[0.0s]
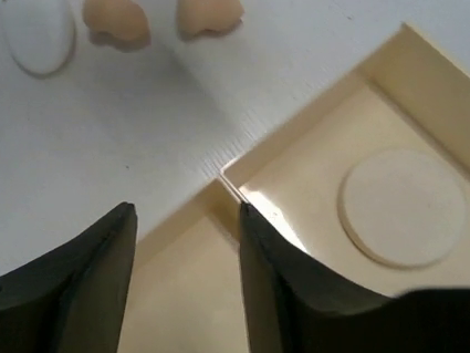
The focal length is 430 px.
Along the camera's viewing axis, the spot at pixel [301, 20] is 38 centimeters out.
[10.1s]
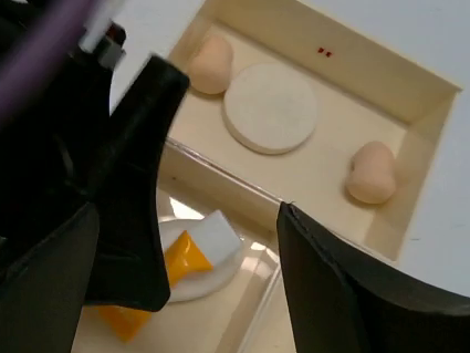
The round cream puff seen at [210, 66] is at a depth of 37 centimeters.
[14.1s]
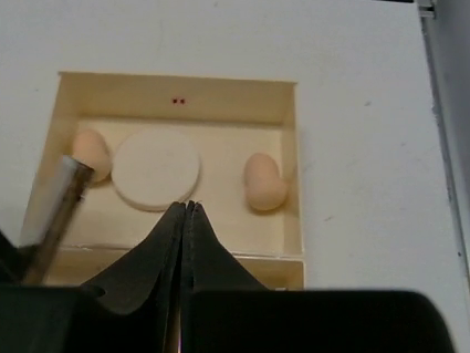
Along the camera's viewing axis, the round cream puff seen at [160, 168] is 42 centimeters out.
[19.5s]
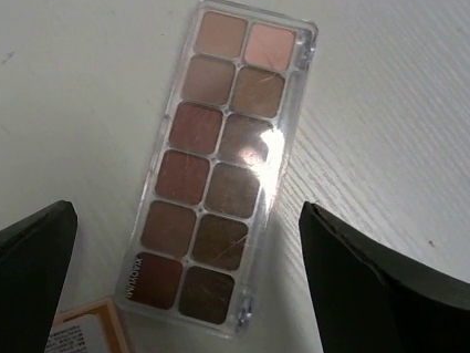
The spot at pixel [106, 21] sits 18 centimeters from the camera.
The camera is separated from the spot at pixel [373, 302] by 9 centimeters.
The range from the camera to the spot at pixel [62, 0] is 18 centimeters.
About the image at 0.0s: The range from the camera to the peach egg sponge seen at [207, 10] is 35 centimeters.
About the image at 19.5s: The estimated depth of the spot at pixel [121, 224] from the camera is 17 centimeters.
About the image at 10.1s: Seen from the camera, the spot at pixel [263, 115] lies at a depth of 39 centimeters.
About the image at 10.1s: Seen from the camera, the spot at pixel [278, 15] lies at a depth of 38 centimeters.
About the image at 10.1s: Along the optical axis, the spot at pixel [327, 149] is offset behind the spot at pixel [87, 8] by 31 centimeters.
